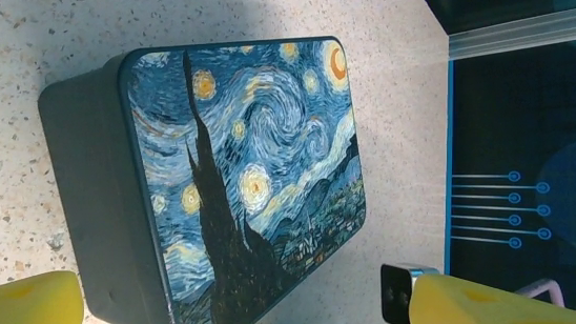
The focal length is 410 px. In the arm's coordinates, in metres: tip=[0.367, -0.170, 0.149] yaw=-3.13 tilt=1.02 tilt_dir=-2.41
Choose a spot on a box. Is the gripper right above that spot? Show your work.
Box: pixel (208, 166)
Going straight down, the gripper lands at: (8, 244)
Offset right in the picture ≈ 0.047 m
Offset up in the picture ≈ 0.034 m
Picture right, in the arm's axes = (cos(yaw), sin(yaw)) = (cos(-3.13), sin(-3.13)) = (-1.000, -0.012)
Picture up, in the arm's axes = (-sin(yaw), cos(yaw)) = (0.012, -1.000)
Move = offset right × picture right + offset up × picture up = 0.047 × (-1.000, -0.012) + 0.034 × (0.012, -1.000) = (-0.047, -0.035) m
New position = tip + move = (0.367, -0.170) + (-0.047, -0.035) = (0.320, -0.205) m
Distance to move = √((-0.047)² + (-0.035)²) = 0.059 m
Lined up (within 0.02 m)? 0.059 ≥ 0.02, so no
